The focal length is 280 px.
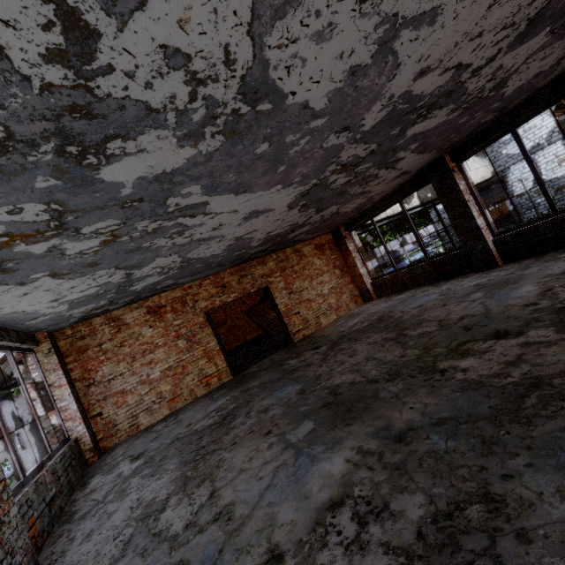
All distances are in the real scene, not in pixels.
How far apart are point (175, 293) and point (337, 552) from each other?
780 centimetres

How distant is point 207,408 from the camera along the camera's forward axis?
257 inches

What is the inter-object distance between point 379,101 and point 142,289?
6208 millimetres

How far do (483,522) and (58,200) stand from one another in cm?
384

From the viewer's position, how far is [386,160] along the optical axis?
561cm

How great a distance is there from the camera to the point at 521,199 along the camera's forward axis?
71.8ft

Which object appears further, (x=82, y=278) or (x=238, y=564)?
(x=82, y=278)

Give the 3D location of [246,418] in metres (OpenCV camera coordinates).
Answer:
(-0.60, 2.29, 4.77)

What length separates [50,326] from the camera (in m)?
6.41

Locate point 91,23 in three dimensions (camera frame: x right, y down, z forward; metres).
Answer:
(-0.94, -1.27, 1.39)

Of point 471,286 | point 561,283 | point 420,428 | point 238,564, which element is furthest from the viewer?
point 471,286

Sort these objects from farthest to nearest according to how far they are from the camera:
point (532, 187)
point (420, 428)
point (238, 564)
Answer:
point (532, 187) → point (420, 428) → point (238, 564)

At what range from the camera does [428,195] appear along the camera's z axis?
18.1 m

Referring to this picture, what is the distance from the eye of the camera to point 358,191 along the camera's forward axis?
705 centimetres

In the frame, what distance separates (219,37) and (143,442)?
7138 millimetres

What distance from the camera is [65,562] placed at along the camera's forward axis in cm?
300

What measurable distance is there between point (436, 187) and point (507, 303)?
4306 mm

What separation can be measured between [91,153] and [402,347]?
4780 millimetres

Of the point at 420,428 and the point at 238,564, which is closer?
the point at 238,564

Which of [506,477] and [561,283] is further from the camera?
[561,283]

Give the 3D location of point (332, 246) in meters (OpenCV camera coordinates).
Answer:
(2.04, -1.46, 11.57)

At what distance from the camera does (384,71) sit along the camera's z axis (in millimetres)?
2812

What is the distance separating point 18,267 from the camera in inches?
130
